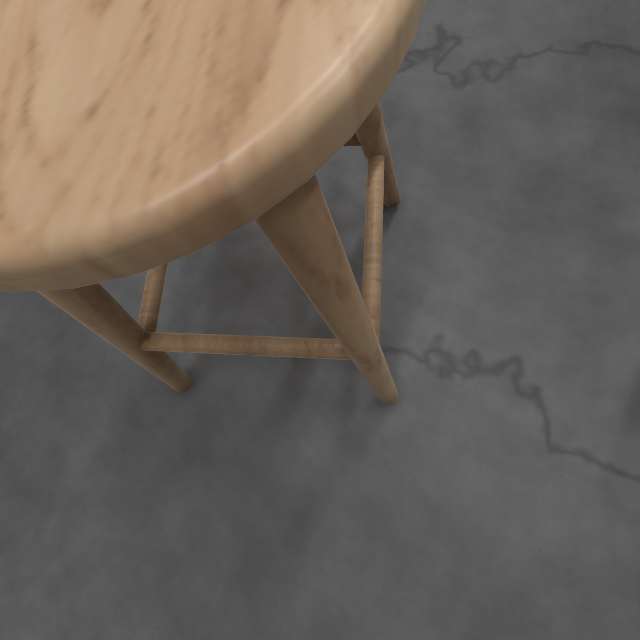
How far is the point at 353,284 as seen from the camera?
23.6 centimetres

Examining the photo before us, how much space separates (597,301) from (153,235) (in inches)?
23.40

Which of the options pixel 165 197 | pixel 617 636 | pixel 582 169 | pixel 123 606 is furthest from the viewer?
pixel 582 169

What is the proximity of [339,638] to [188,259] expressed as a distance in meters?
0.571

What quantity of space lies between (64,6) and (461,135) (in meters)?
0.601

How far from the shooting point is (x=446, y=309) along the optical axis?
0.538 m

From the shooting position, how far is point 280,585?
478mm

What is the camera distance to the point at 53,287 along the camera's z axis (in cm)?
12.6

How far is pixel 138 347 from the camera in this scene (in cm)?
37.7

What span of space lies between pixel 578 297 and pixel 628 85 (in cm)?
37.2

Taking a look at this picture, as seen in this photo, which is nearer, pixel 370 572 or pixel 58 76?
pixel 58 76

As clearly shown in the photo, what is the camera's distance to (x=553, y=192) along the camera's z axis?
1.839ft

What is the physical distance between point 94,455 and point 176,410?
0.139 meters

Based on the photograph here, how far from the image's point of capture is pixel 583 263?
52.9cm

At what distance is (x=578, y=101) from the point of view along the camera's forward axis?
0.592m

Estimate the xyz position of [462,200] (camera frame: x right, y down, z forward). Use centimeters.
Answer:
(22.2, -18.6, 57.6)

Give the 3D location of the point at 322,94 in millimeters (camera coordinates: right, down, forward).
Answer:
(1, -66, 108)

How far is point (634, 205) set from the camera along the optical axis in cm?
54.0

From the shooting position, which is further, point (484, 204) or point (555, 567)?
point (484, 204)

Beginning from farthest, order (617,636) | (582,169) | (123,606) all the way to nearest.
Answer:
(582,169), (123,606), (617,636)

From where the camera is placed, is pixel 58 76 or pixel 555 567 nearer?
pixel 58 76

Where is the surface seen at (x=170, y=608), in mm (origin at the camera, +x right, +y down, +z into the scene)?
(-198, 381, 488)

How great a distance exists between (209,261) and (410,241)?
0.324m
